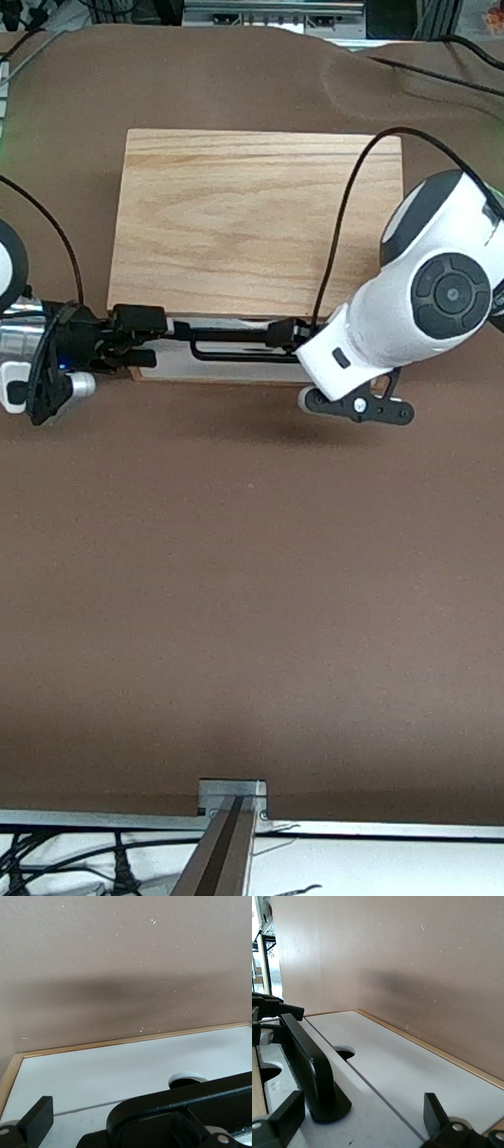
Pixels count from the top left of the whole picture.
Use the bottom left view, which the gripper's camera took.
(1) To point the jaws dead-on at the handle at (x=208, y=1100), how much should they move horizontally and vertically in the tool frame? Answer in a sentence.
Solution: Move 5.6 cm to the right and 2.4 cm up to align with the handle at (x=208, y=1100).
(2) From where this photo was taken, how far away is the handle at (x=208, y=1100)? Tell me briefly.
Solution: Approximately 11.3 cm.
